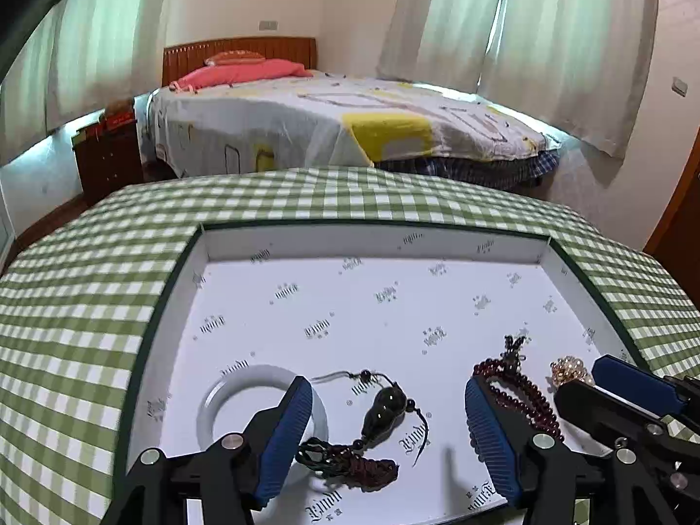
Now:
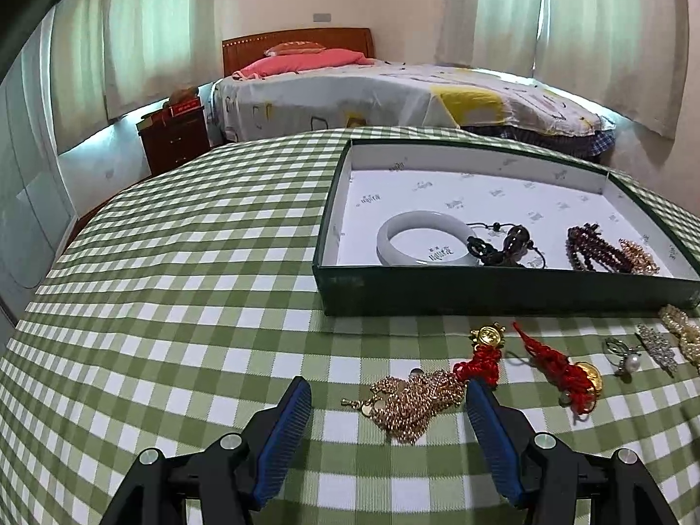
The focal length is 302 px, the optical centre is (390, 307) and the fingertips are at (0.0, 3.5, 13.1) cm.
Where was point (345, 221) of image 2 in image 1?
[176, 370]
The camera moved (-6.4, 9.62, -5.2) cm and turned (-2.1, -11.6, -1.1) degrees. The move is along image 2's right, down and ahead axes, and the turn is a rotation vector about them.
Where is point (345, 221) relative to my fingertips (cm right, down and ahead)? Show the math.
Same point in image 1: (176, 370)
Lens distortion: too large to triangulate
Depth ≈ 22.3 cm
Right of the camera ≈ -3.4 cm
Down from the camera ≈ -6.6 cm
Offset = (right, down, depth) − fingertips = (-3.4, -6.6, 22.3) − (0.0, 3.5, 13.1) = (-3.4, -10.1, 9.2) cm
Is that point where the fingertips would close? no
